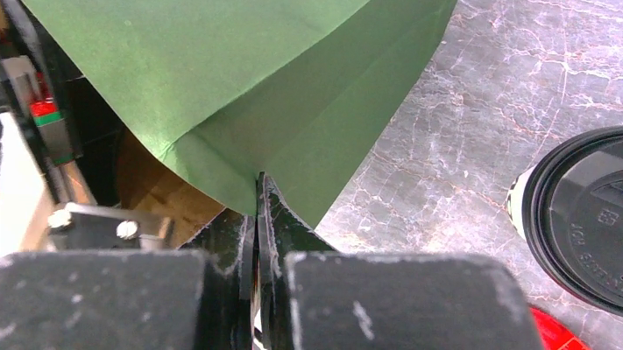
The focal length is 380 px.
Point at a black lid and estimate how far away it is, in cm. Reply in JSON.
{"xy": [579, 190], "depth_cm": 17.4}
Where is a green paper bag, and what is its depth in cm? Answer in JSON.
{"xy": [251, 38], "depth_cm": 11.9}
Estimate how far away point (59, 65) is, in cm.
14.9
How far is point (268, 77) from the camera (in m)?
0.114
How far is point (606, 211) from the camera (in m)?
0.172
